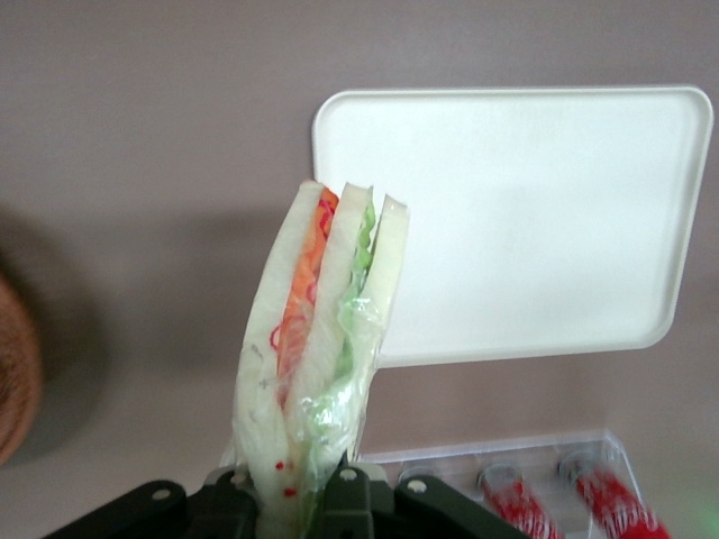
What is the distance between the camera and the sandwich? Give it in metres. 0.138 m
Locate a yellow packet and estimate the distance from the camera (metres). I don't see any yellow packet in this image.
